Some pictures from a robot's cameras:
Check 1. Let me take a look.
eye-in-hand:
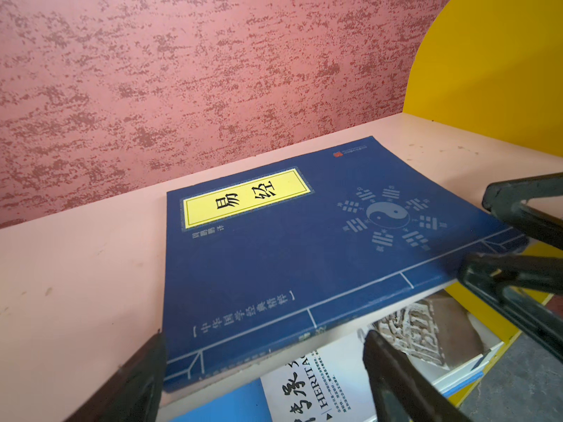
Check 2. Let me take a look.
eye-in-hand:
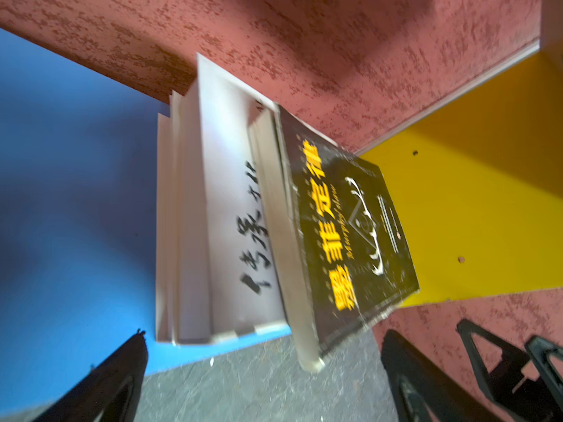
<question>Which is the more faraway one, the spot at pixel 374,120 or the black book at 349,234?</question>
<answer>the spot at pixel 374,120</answer>
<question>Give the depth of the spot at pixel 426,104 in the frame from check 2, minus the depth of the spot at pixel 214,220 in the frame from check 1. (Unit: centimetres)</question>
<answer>40.3 centimetres</answer>
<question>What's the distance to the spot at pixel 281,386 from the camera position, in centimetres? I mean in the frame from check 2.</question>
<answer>36.7 centimetres</answer>
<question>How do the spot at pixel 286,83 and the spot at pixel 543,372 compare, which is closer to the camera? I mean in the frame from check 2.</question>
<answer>the spot at pixel 543,372</answer>
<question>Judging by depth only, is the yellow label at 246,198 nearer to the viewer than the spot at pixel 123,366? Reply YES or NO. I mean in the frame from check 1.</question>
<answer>NO</answer>
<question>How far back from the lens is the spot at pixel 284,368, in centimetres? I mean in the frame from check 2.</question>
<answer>38.3 centimetres</answer>
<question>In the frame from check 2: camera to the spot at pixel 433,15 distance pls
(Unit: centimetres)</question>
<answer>32.0 centimetres</answer>
